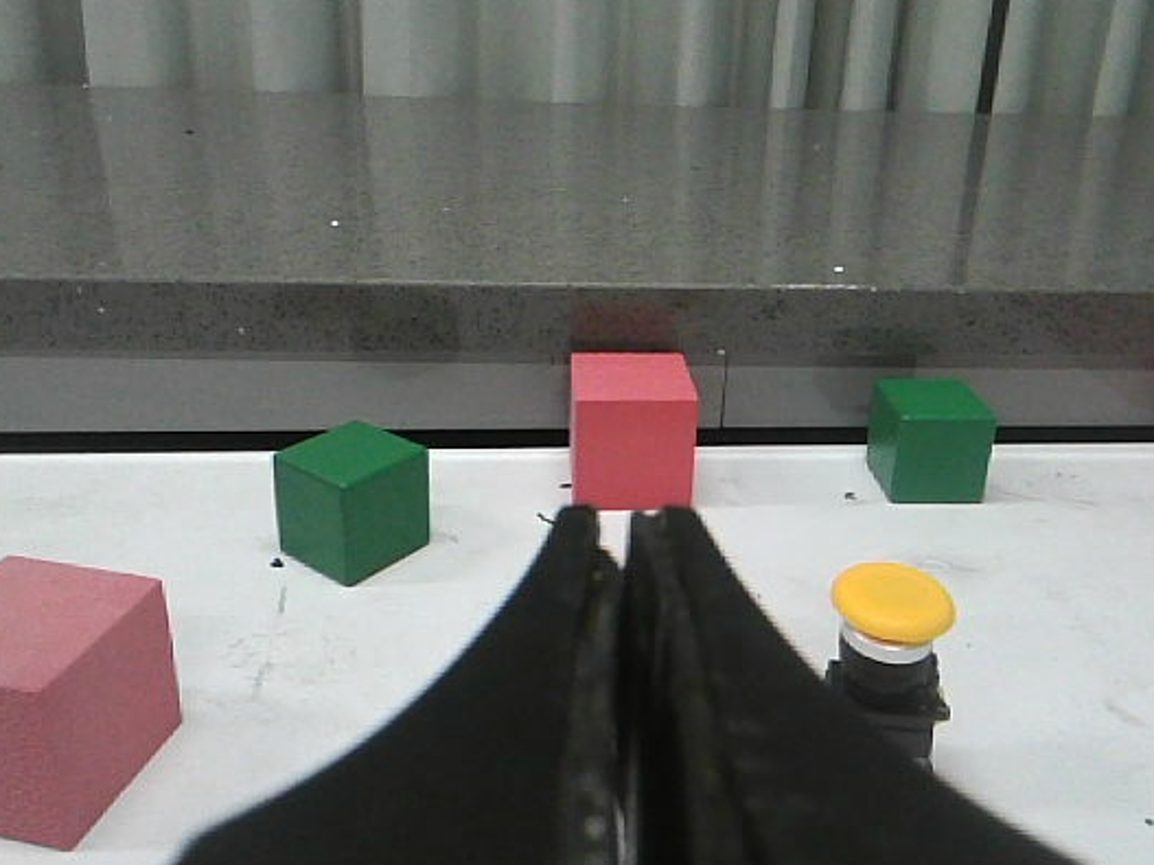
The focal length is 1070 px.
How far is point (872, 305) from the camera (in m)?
0.578
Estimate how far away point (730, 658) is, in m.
0.085
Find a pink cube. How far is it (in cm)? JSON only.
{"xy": [44, 695], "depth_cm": 31.1}
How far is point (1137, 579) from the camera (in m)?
0.492
